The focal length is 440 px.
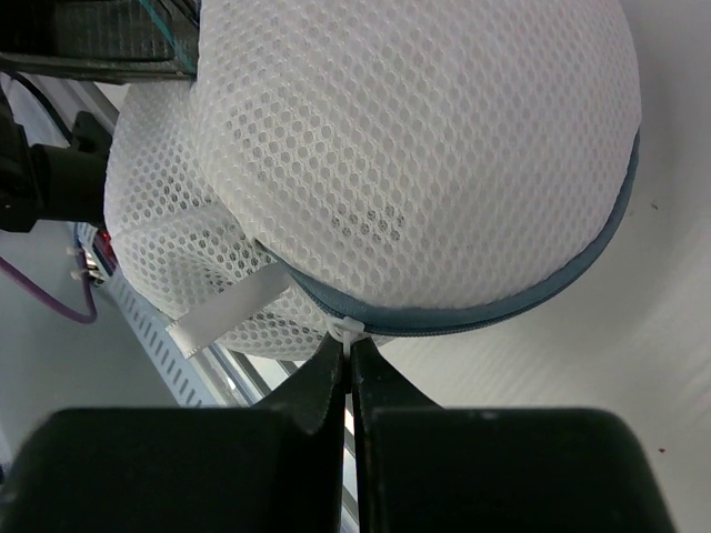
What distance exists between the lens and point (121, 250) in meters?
0.144

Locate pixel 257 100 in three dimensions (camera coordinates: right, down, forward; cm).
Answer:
(-2.4, -4.1, 10.7)

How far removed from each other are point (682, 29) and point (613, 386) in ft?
0.476

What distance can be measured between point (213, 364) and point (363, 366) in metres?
0.263

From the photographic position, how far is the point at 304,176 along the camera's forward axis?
10.6 centimetres

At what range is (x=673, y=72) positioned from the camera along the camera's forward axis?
16.9 centimetres

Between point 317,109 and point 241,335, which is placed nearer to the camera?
point 317,109

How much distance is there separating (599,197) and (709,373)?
9.9 centimetres

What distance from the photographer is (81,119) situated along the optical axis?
43.2cm

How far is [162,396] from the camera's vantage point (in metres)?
0.375

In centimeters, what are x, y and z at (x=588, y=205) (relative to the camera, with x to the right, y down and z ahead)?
(6.6, -1.7, 12.1)

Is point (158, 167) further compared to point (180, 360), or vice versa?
point (180, 360)

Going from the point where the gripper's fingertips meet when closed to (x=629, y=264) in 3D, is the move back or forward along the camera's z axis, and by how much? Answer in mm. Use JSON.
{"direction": "forward", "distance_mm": 30}

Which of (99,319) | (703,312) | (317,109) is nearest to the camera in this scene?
(317,109)

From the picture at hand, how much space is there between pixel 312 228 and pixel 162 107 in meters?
0.078

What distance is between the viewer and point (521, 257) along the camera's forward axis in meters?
0.117

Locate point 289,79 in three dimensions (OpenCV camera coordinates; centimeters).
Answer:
(-1.6, -4.6, 10.6)

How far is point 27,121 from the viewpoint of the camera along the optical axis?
1.694 ft

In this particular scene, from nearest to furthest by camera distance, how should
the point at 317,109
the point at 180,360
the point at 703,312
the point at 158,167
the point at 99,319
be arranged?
the point at 317,109 → the point at 158,167 → the point at 703,312 → the point at 180,360 → the point at 99,319

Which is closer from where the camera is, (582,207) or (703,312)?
(582,207)

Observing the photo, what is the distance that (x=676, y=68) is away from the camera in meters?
0.169

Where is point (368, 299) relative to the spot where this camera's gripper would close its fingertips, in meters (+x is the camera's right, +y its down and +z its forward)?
(0.006, -0.013, -0.039)

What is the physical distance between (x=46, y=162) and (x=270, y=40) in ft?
1.048

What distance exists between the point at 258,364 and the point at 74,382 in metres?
0.294

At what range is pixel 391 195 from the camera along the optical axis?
4.17 inches

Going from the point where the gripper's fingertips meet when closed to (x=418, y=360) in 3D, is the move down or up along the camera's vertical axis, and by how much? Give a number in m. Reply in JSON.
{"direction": "down", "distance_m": 0.029}

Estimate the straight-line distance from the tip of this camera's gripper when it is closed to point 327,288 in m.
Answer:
0.041
